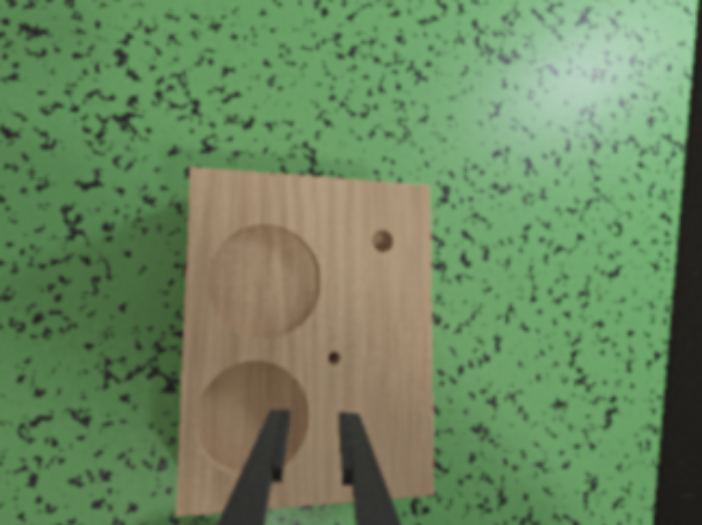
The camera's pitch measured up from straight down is 18 degrees.
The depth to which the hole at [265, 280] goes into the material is 0.2in.
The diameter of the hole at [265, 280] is 2.0in.
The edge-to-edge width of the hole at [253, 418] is 1.9in.
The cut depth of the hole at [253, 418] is 0.4in.
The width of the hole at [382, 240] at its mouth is 0.4in.
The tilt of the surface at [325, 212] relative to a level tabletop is 0 degrees.
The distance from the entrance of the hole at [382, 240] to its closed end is 0.4in.
